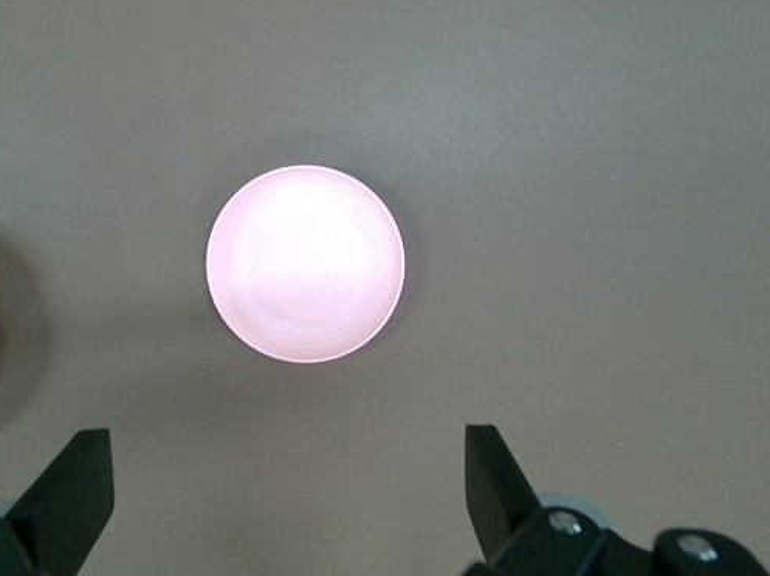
tool tip to the pink plate seen at (x=305, y=265) (m)	0.45
